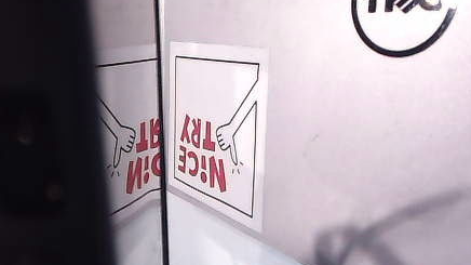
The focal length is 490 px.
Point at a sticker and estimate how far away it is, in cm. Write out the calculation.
Position in the image: (218, 82)
Endpoints: (213, 208), (219, 45)
Span in the image = sqrt((219 - 213)^2 + (208 - 45)^2) = 163 px
Actual span: about 9.0 cm
Depth = focal length * actual span / span in the image = 490 * 9.0 / 163 = 27.1 cm
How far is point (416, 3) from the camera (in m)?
0.163
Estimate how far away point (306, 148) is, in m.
0.210
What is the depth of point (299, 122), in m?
0.212
